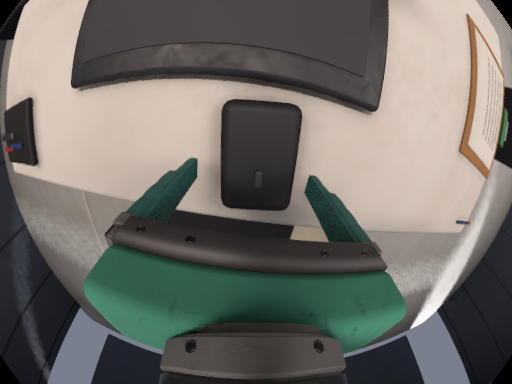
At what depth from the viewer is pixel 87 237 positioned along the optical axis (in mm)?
1316

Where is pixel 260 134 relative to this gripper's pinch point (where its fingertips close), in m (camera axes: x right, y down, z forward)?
(0.009, -0.048, -0.002)

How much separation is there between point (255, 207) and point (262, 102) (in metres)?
0.137

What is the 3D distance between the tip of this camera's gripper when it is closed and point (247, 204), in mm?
54

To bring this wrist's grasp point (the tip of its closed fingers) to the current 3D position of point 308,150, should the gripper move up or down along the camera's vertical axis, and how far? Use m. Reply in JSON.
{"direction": "up", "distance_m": 0.039}

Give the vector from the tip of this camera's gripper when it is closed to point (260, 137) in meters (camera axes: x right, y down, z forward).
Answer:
(0.009, -0.045, 0.000)

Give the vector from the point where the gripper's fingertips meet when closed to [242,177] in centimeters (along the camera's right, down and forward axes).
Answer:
(-1.4, 0.0, 2.2)

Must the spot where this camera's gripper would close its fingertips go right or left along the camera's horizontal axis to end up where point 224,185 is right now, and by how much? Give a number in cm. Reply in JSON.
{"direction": "left", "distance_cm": 3.8}

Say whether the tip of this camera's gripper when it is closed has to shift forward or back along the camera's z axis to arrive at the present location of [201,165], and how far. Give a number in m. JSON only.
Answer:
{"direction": "forward", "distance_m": 0.045}

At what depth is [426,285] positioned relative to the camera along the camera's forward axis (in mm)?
2021

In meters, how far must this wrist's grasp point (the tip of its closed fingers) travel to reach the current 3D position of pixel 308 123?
0.106

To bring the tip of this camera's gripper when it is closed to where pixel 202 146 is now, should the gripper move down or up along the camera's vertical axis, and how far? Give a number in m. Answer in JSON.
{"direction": "up", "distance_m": 0.044}

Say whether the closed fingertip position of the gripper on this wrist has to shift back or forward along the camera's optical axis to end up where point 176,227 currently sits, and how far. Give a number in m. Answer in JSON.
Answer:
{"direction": "back", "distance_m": 0.133}

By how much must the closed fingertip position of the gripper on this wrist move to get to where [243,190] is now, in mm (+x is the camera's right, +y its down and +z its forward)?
(-13, 17, 30)

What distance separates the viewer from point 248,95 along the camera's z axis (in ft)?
0.692

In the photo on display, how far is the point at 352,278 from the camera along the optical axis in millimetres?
61

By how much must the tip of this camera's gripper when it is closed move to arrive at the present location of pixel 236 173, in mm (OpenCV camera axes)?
(-21, -4, 20)

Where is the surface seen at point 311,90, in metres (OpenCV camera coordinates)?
(0.068, -0.125, 0.194)

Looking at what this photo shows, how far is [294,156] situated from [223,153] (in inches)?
3.45

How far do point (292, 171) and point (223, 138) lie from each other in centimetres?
9.6
